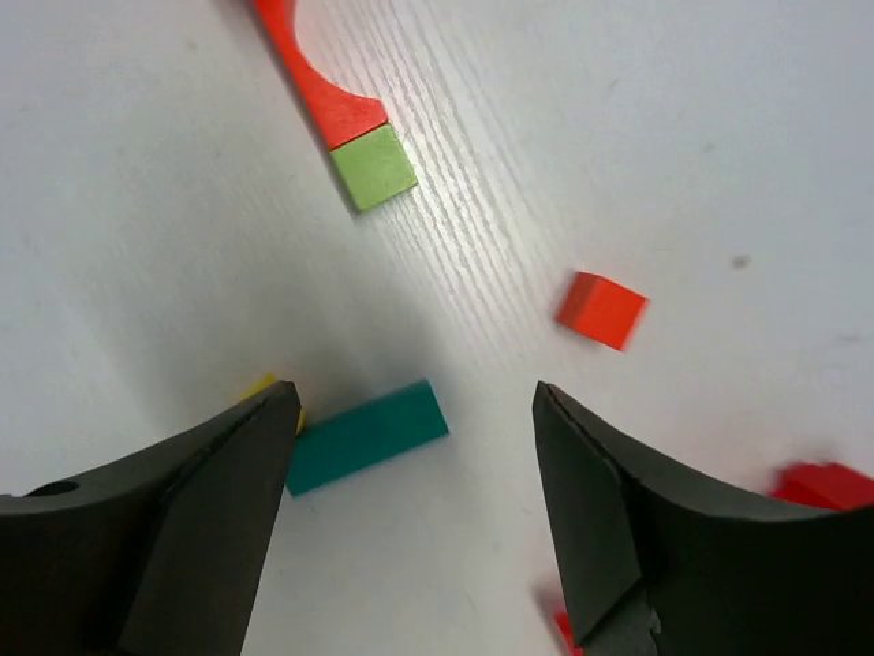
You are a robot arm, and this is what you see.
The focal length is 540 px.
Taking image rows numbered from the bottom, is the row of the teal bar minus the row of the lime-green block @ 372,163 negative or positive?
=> negative
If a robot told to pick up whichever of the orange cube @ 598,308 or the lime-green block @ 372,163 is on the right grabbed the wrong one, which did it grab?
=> the lime-green block
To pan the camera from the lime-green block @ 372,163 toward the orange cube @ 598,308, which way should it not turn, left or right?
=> left
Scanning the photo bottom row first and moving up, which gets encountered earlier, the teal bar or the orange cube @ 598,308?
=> the teal bar
